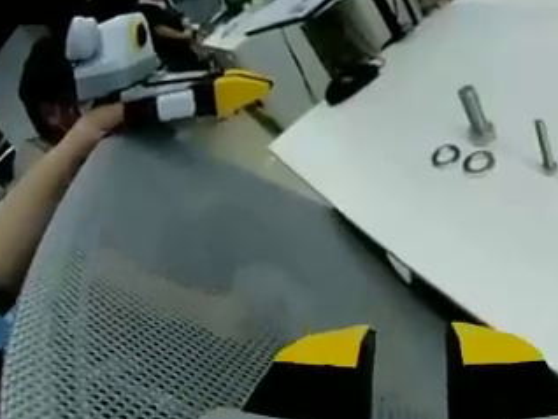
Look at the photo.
Give the depth of point (367, 216) relative to the camera.

0.404 metres

Is point (483, 209) in front of point (537, 6), as seen from the camera? Reply YES or NO.

YES

Point (465, 156) is how far from the camera?

0.364 metres

Range to point (478, 237)?

0.293 metres

What's the straight distance from point (474, 106) over to point (483, 209)?

0.116 metres

depth from camera for point (429, 113)

0.459 metres

